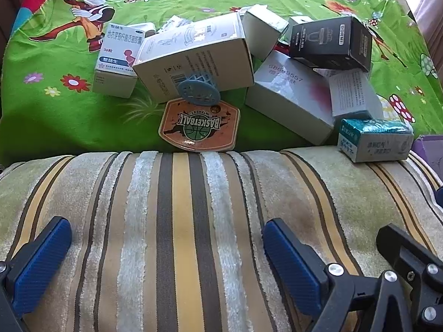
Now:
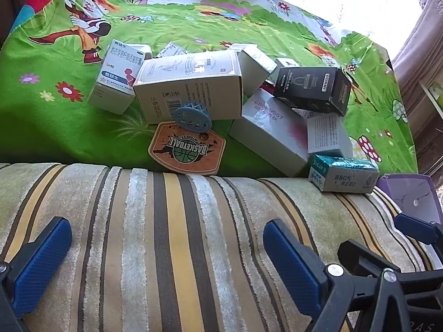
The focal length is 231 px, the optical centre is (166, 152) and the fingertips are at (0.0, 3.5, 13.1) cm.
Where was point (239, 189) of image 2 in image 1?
[255, 167]
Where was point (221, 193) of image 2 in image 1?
[234, 172]
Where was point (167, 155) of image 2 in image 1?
[179, 134]
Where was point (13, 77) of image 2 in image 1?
[17, 80]
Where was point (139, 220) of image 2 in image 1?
[141, 209]
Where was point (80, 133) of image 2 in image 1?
[88, 123]
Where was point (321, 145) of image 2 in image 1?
[346, 107]
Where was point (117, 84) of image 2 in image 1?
[116, 67]
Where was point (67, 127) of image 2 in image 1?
[74, 119]
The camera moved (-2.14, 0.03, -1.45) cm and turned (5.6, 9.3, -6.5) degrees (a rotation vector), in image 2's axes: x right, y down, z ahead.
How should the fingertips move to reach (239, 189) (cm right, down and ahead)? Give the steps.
Match in image 1: (255, 167)
Lens distortion: small
Corrected for the turn = (255, 167) rotated by (-5.6, -9.3, 6.5) degrees = (212, 196)
Shift in x = 212 - 239 = -27 px
Pixels from centre = 212 - 166 = 46 px
Depth = (focal length * move right - pixels from centre * move ahead) / shift = (231 * (-2.14) - 46 * (-1.45)) / (-27) = (-494.34 - (-66.7)) / (-27) = -427.64 / (-27) = 15.8 cm
Right of the camera ~ 5.2 cm
Down from the camera ~ 2.7 cm
From the fingertips = (right, down, depth) - fingertips = (5.2, 2.7, 15.8) - (0.0, 3.5, 13.1) = (5.2, -0.8, 2.7) cm
Between the fingers? no
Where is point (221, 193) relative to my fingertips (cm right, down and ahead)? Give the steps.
Match in image 1: (234, 172)
Lens distortion: small
Corrected for the turn = (234, 172) rotated by (-5.6, -9.3, 6.5) degrees = (192, 199)
Shift in x = 192 - 221 = -29 px
Pixels from centre = 192 - 166 = 26 px
Depth = (focal length * move right - pixels from centre * move ahead) / shift = (231 * (-2.14) - 26 * (-1.45)) / (-29) = (-494.34 - (-37.7)) / (-29) = -456.64 / (-29) = 15.7 cm
Right of the camera = (x - centre x) * depth / focal length = (221 - 166) * 15.7 / 231 = 3.7 cm
Down from the camera = (y - centre y) * depth / focal length = (193 - 152) * 15.7 / 231 = 2.8 cm
From the fingertips = (right, down, depth) - fingertips = (3.7, 2.8, 15.7) - (0.0, 3.5, 13.1) = (3.7, -0.7, 2.6) cm
Between the fingers? no
